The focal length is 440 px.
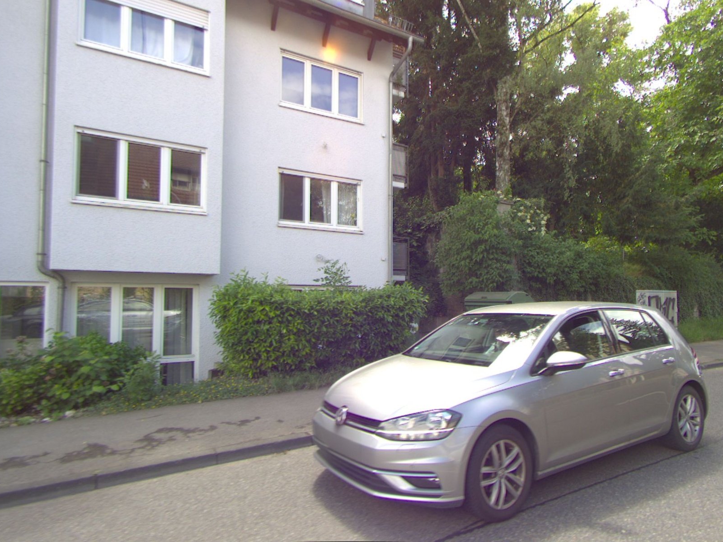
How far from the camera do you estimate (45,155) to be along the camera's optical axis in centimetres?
770

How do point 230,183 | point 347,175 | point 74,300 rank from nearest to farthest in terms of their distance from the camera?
point 74,300
point 230,183
point 347,175

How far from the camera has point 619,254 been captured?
55.7 feet

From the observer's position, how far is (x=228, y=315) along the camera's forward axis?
22.7ft

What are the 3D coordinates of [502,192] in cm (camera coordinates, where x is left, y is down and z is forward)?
(-456, -247, 1455)

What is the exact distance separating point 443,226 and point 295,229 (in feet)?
19.7

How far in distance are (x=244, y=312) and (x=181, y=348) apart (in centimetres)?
307

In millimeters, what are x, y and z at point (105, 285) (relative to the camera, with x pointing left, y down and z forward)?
(4901, 274, 8431)

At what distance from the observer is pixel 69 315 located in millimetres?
7901

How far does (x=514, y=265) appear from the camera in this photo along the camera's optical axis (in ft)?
40.2

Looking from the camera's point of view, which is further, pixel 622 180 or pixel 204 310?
pixel 622 180

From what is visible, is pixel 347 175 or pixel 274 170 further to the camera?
pixel 347 175

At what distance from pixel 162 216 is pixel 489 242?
744cm

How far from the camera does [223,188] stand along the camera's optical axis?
930 cm

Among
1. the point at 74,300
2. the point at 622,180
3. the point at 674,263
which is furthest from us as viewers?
the point at 674,263

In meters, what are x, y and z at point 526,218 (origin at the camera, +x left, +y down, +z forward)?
(-4.51, -1.37, 12.30)

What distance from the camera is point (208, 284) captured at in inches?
358

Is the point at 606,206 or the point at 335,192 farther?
the point at 606,206

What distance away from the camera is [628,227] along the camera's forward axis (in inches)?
549

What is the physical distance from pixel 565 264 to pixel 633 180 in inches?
112

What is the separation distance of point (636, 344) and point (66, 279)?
8647mm

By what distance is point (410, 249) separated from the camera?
49.6 ft

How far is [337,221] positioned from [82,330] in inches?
227
